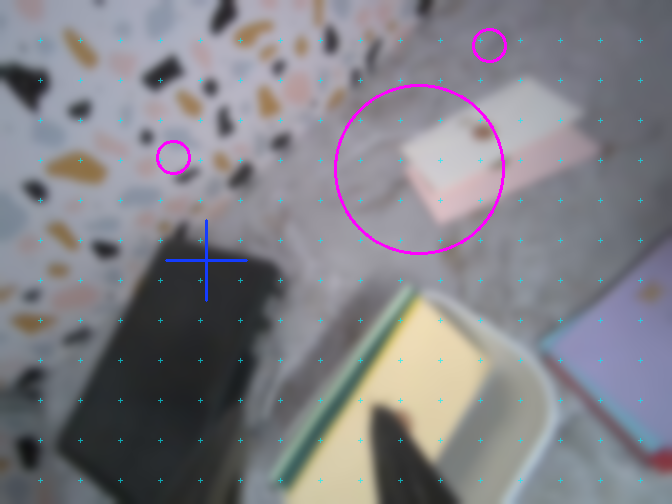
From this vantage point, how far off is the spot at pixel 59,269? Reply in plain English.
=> Looking through the camera, the spot at pixel 59,269 is about 37.5 cm away.
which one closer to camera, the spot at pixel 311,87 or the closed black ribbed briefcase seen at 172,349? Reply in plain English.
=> In the comparison between the spot at pixel 311,87 and the closed black ribbed briefcase seen at 172,349, the closer to the camera is the closed black ribbed briefcase seen at 172,349.
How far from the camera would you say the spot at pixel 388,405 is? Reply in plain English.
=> The camera depth at the spot at pixel 388,405 is 27.6 cm.
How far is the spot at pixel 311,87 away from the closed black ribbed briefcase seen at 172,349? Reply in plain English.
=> The real-world distance between the spot at pixel 311,87 and the closed black ribbed briefcase seen at 172,349 is approximately 46.3 cm.
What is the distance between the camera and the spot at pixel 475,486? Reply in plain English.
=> From the lens, the spot at pixel 475,486 is about 26.2 cm away.
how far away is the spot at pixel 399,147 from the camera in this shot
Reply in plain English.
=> The camera depth at the spot at pixel 399,147 is 47.7 cm.
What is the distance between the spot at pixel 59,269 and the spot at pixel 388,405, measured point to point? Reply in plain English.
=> From the spot at pixel 59,269 to the spot at pixel 388,405 it is 48.0 cm.
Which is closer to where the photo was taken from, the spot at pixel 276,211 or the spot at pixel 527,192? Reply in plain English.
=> Of the two, the spot at pixel 276,211 and the spot at pixel 527,192, the one nearest the camera is the spot at pixel 527,192.
